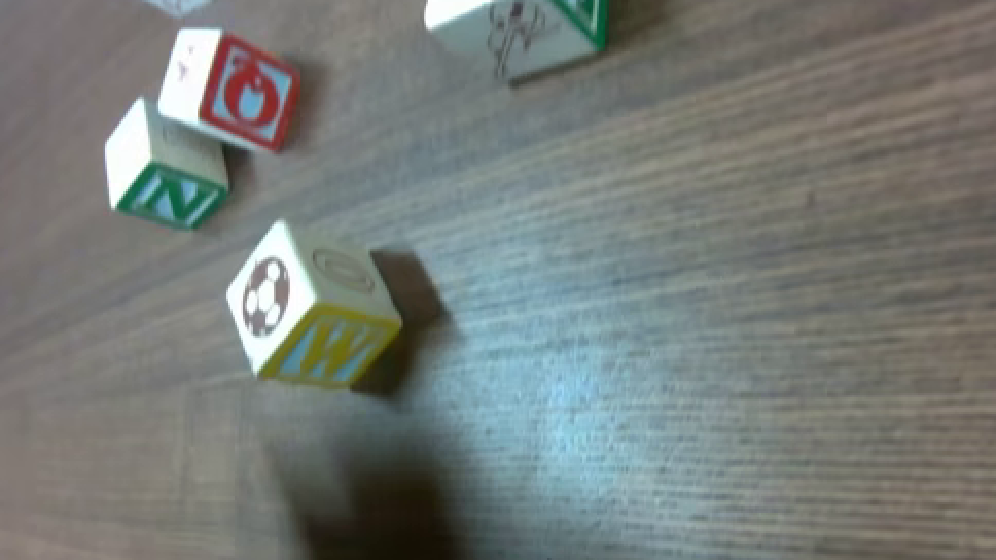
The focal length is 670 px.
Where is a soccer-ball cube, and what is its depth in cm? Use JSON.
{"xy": [319, 324], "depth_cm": 16.6}
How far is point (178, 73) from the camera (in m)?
0.220
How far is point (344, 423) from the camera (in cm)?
19.3
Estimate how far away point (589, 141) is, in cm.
15.7
